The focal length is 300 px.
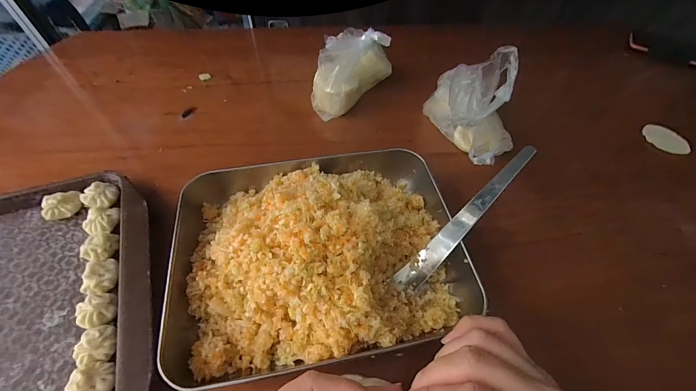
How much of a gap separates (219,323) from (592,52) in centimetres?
132.8

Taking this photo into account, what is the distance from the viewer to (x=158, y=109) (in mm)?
438

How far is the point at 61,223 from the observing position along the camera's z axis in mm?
315

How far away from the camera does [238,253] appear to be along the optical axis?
249 millimetres

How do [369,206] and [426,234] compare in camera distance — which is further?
[426,234]

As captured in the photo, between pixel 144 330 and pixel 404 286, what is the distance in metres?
0.22

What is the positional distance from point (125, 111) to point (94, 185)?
0.16 metres

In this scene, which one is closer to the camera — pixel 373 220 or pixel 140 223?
pixel 373 220

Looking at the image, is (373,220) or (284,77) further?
(284,77)

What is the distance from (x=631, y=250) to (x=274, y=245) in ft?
1.35

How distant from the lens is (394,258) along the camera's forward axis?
295mm

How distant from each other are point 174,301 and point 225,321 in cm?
4.3

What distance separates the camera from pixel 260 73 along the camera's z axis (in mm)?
501

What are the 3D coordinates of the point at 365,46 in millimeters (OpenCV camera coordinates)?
(24, -206, 414)

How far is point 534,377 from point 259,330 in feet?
0.63

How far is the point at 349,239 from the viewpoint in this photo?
0.814 feet

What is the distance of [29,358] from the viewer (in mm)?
244

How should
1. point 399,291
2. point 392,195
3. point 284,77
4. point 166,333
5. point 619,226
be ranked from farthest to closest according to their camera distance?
point 284,77 → point 619,226 → point 392,195 → point 399,291 → point 166,333

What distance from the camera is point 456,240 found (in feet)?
0.90

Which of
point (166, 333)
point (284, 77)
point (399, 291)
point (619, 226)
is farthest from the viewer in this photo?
point (284, 77)

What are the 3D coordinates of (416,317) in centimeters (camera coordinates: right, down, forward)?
(6.0, 10.7, 26.2)

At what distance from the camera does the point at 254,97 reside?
465 millimetres

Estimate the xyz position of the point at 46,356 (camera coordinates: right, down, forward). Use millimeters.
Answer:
(-247, 132, 246)
